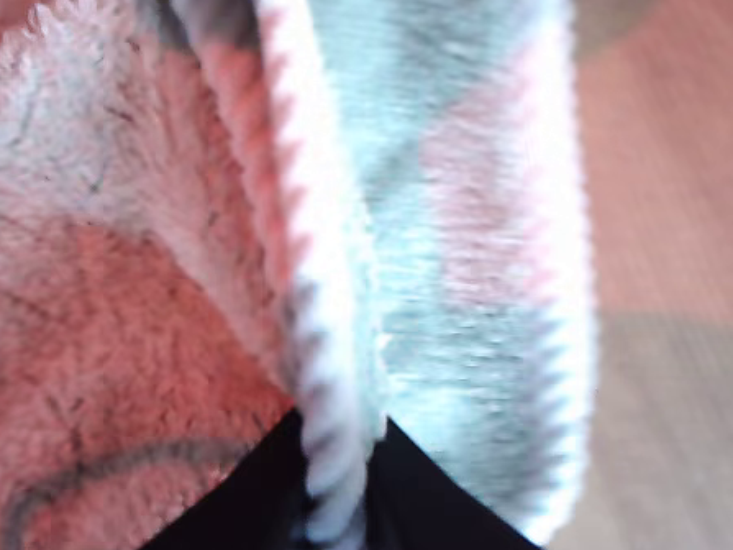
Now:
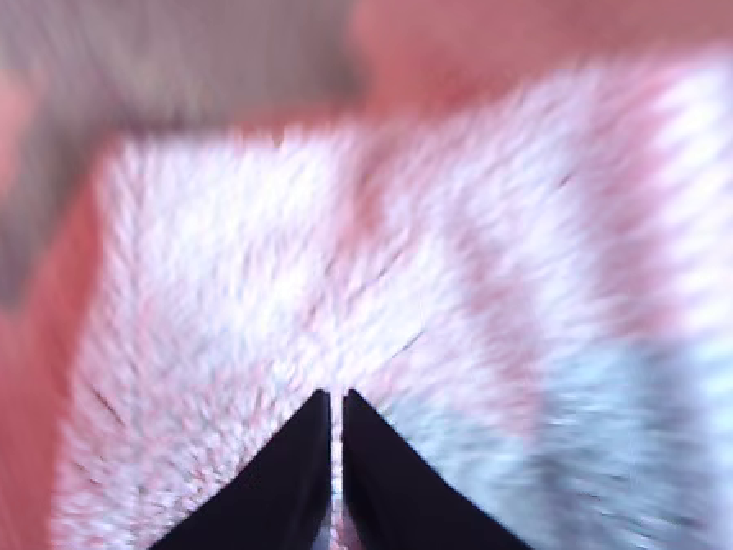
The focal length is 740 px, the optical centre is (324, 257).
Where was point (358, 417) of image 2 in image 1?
on the gripper
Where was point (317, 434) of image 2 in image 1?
on the gripper
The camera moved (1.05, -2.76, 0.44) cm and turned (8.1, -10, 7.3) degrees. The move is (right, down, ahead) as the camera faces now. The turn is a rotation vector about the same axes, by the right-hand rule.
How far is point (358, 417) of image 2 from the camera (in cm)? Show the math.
In image 1: it moves with the camera, so can't triangulate
Depth ≈ 11.6 cm
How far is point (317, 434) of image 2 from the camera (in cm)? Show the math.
In image 1: it moves with the camera, so can't triangulate
Depth ≈ 11.0 cm
